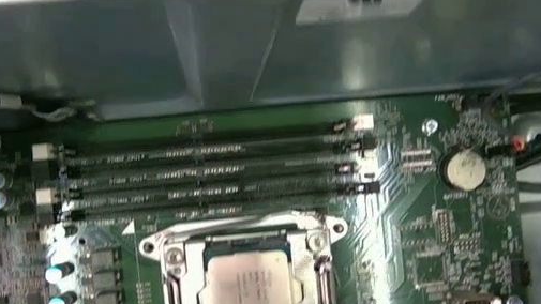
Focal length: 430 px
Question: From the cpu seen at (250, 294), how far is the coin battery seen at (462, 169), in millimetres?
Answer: Approx. 123mm.

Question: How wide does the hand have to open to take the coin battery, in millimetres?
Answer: Approx. 24mm.

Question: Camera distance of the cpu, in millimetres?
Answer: Approx. 205mm.

